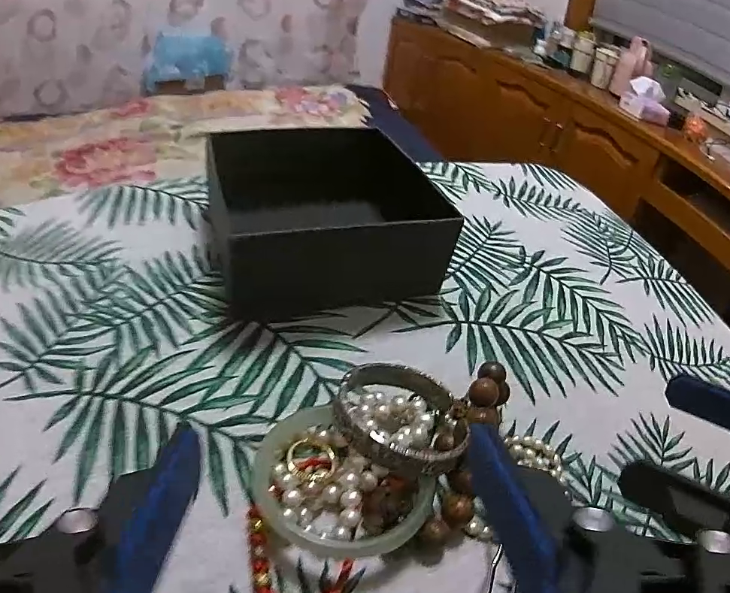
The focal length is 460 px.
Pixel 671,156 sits 40.0 inches from the camera.
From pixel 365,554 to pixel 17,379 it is 7.4 inches.
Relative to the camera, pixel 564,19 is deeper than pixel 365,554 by 57.4 inches.
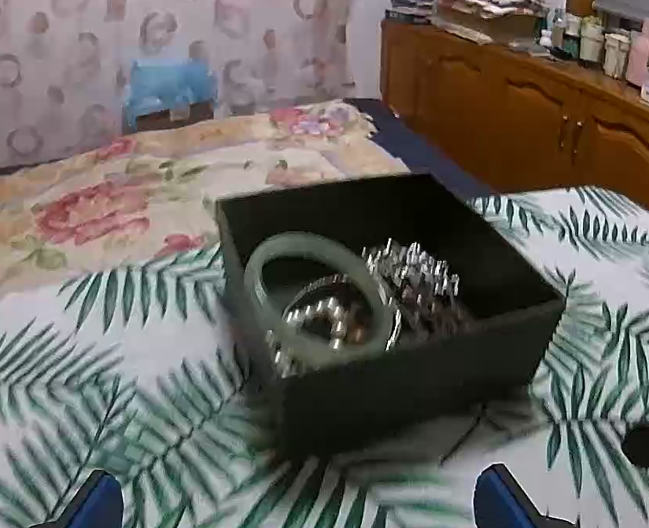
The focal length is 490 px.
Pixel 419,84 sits 77.7 inches from the camera.
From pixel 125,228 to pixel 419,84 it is 59.5 inches.
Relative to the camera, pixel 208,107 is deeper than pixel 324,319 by 63.1 inches.
